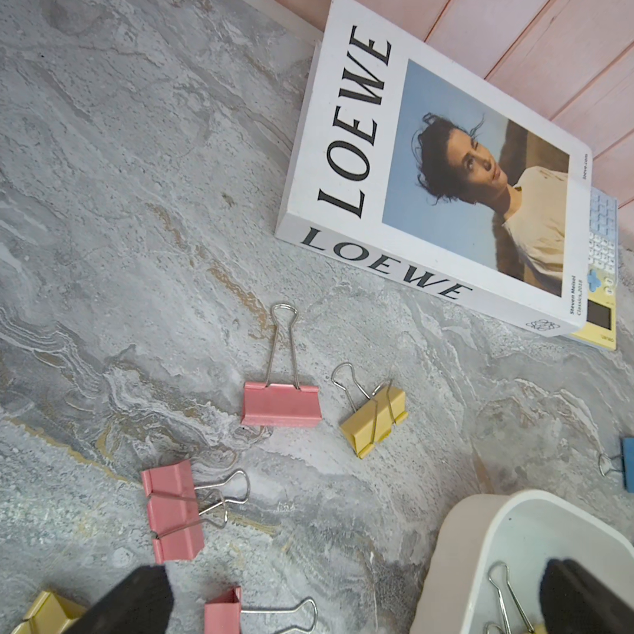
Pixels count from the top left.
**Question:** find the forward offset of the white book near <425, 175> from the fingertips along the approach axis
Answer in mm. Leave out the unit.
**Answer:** 257

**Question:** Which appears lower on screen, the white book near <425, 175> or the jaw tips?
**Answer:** the jaw tips

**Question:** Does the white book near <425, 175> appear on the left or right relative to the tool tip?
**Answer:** right

